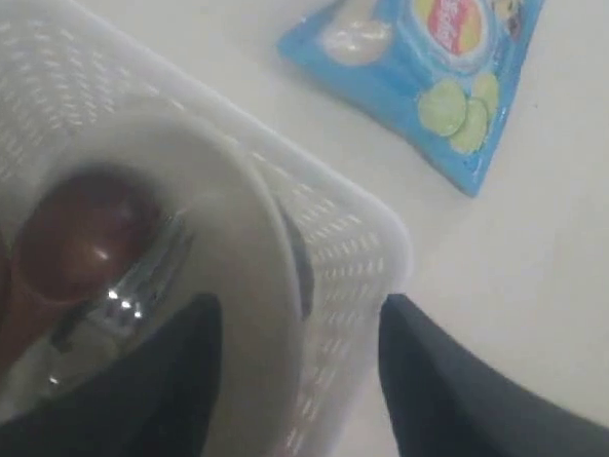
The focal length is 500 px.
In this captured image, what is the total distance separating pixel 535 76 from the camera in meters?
0.29

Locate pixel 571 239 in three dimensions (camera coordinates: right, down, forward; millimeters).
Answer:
(147, 6, 281)

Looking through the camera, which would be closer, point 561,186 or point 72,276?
point 72,276

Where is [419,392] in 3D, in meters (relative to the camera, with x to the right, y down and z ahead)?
(0.021, 0.029, 0.092)

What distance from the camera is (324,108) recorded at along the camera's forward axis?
0.827 feet

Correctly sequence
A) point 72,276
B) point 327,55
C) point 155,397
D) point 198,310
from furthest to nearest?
point 327,55 → point 72,276 → point 198,310 → point 155,397

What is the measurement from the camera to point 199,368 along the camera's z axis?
97mm

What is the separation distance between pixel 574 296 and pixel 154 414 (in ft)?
0.87

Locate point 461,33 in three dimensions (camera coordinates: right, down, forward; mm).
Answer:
(73, -90, 231)

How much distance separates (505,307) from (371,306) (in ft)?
0.25

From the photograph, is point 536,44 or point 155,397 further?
point 536,44

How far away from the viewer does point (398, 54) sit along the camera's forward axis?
0.705ft

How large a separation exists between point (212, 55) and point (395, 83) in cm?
9.0

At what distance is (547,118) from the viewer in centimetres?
28.9

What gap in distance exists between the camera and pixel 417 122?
23.3 cm

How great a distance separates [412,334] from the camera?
0.10 m

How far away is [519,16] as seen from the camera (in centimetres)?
25.7

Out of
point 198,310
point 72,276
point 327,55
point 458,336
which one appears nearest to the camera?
point 198,310

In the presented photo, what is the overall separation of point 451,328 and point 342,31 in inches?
5.94

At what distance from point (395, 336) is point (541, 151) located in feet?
0.73

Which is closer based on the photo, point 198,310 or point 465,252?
point 198,310

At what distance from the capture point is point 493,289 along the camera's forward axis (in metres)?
0.26

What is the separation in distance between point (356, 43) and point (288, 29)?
0.190 feet
